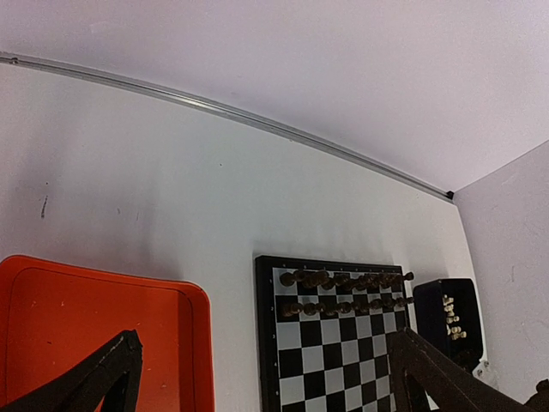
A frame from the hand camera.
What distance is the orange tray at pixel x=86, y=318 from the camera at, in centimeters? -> approximately 21.9 cm
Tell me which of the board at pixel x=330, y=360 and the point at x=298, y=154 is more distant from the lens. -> the point at x=298, y=154
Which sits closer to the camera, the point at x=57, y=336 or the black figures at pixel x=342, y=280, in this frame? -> the point at x=57, y=336
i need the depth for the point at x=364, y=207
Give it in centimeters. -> approximately 49.8 cm
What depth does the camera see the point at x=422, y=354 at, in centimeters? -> approximately 7.2 cm
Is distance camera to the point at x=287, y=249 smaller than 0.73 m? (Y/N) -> Y
